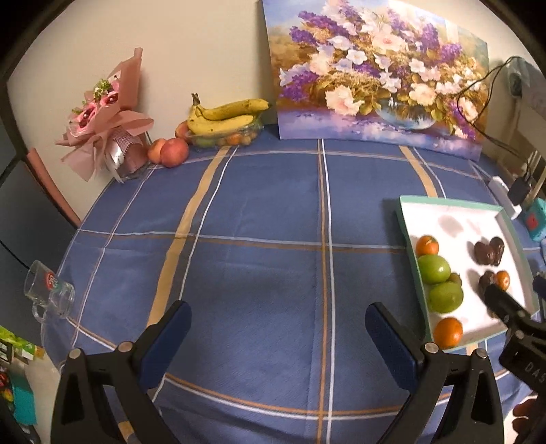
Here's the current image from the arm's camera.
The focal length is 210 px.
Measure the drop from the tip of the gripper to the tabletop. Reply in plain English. To bring its tips level with the tabletop, the hand must descend 4.4in.
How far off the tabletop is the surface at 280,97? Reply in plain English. The surface at 280,97 is 4.0in above the tabletop.
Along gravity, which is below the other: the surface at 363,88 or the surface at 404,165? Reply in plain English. Of the surface at 363,88 and the surface at 404,165, the surface at 404,165 is lower.
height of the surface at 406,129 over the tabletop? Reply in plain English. The surface at 406,129 is 1.7in above the tabletop.
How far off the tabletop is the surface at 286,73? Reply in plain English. The surface at 286,73 is 6.1in above the tabletop.
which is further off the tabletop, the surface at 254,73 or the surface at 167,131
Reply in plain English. Of the surface at 254,73 and the surface at 167,131, the surface at 254,73 is higher.
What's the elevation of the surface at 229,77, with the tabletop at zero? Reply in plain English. Measured up from the tabletop, the surface at 229,77 is at 6.1in.
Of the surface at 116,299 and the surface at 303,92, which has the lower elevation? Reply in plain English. Of the surface at 116,299 and the surface at 303,92, the surface at 116,299 is lower.
